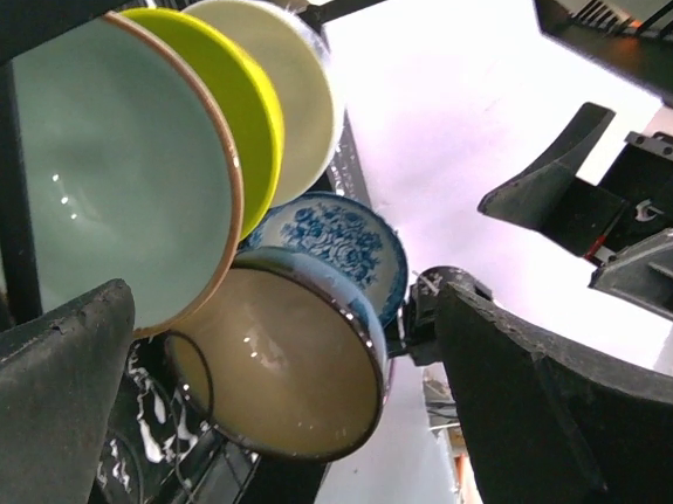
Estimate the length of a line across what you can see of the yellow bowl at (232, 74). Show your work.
Physical span ≈ 8.3 cm
Opposite edges: (178, 12), (274, 194)
Apparent span = √((274 - 178)² + (194 - 12)²) = 206 px
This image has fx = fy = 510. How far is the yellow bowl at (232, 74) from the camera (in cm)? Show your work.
Depth = focal length · physical span / apparent span = 510 · 8.3 / 206 = 20.5 cm
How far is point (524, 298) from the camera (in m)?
0.77
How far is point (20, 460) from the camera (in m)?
0.09
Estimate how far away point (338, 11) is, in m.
0.34
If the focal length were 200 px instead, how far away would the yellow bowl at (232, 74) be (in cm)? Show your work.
Depth = focal length · physical span / apparent span = 200 · 8.3 / 206 = 8.1 cm
